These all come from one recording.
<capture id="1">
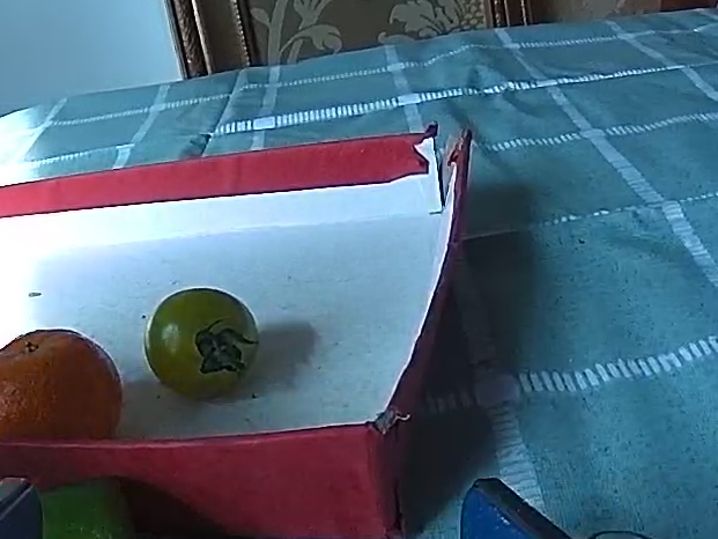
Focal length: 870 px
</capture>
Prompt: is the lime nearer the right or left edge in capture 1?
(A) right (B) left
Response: B

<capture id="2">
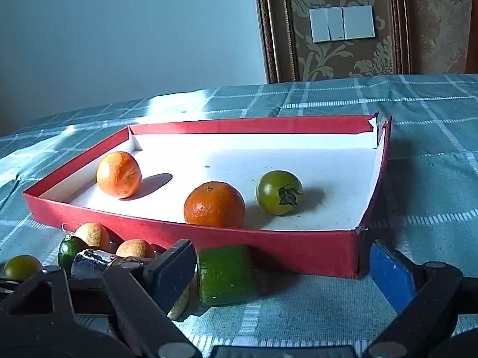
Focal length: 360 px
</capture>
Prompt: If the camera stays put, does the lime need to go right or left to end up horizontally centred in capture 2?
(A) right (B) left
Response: A

